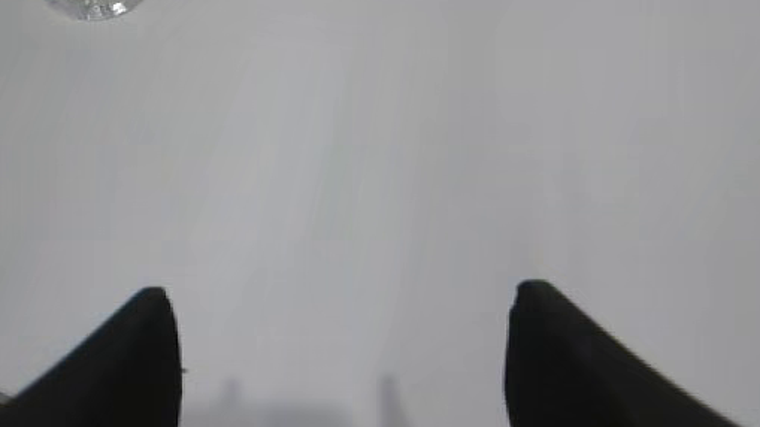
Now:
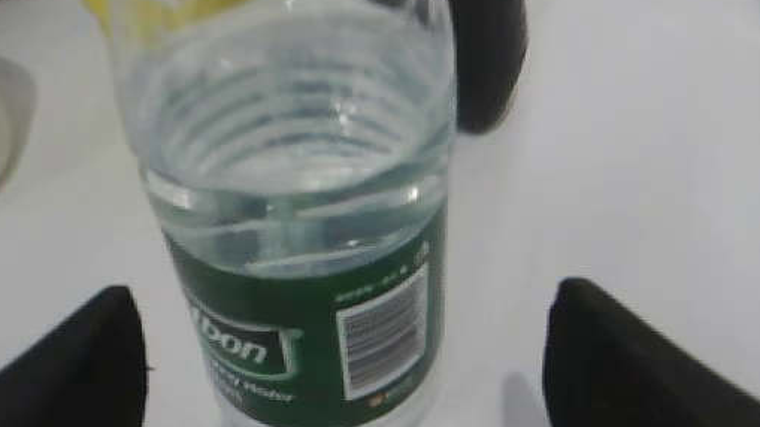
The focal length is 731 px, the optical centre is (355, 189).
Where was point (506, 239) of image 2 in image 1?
out of view
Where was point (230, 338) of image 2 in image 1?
out of view
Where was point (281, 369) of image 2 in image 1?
out of view
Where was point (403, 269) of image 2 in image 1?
out of view
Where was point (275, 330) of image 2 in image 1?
out of view
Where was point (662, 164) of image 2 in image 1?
out of view
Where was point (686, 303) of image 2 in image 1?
out of view
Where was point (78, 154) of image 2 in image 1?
out of view
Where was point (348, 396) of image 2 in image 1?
out of view
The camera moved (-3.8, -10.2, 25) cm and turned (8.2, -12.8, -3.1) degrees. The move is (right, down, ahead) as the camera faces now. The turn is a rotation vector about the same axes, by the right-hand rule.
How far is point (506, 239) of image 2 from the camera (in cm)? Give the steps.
Match in image 1: out of view, so can't triangulate
Depth: about 22.1 cm
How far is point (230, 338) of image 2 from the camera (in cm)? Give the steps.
Match in image 1: out of view, so can't triangulate
Depth: about 13.7 cm
